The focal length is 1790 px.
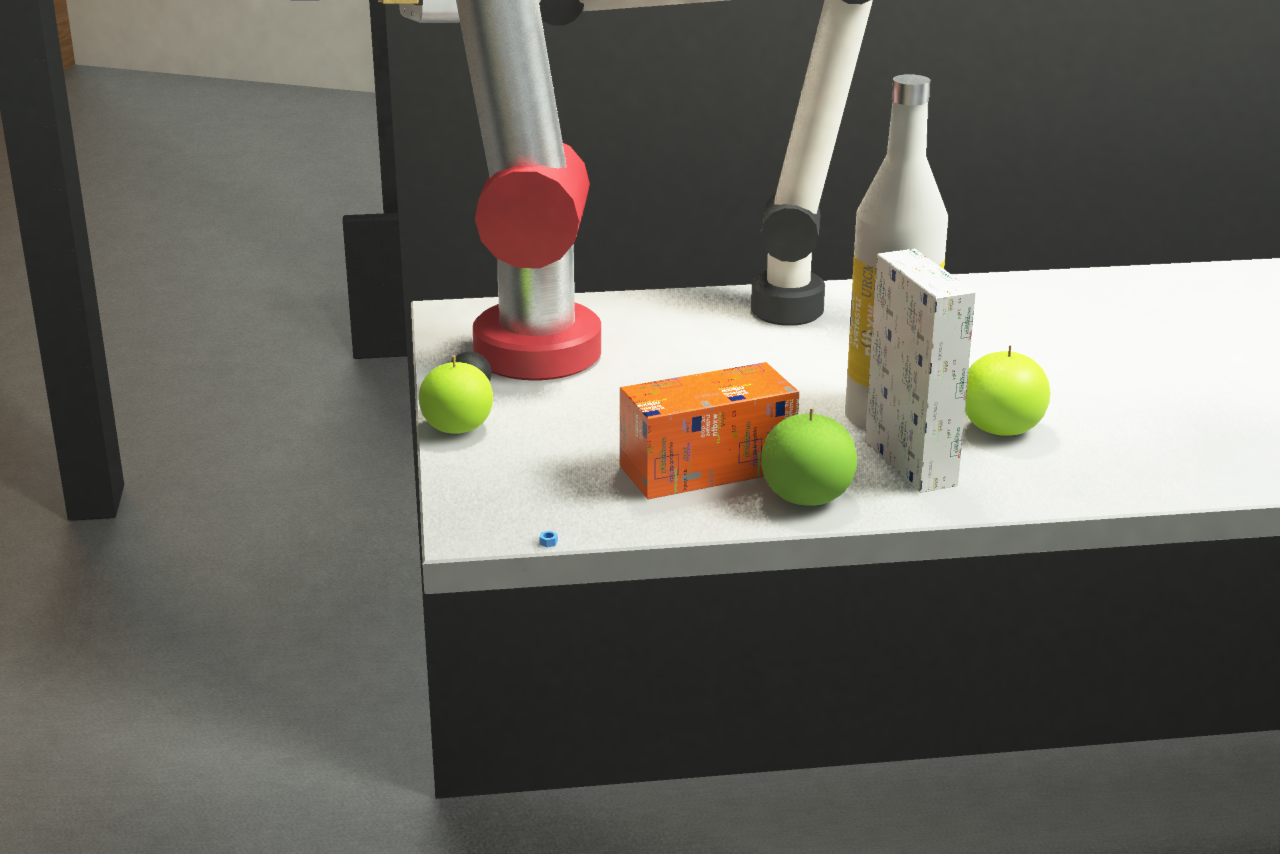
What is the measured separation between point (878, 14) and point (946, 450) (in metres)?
0.75

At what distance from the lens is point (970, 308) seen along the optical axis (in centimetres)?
139.0

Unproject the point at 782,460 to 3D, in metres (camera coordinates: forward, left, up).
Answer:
(1.399, -0.111, -0.026)

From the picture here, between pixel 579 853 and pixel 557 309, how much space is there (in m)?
0.95

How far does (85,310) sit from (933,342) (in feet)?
6.30

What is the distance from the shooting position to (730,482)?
146.6 centimetres

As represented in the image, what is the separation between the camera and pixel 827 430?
4.605 ft

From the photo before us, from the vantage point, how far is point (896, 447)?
1.48m

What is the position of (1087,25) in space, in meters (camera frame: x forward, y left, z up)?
(2.056, -0.514, 0.461)

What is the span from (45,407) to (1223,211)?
2298 mm

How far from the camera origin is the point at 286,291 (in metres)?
4.03

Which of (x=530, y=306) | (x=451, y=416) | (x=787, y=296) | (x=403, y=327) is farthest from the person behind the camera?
(x=403, y=327)

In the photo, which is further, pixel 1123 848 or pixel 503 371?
pixel 1123 848

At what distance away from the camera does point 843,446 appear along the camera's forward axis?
55.20 inches

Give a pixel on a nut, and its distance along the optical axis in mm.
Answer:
(548, 539), 1372 mm

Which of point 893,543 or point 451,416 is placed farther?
point 451,416

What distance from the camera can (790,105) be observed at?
6.736 ft

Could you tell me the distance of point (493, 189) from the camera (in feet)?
5.15
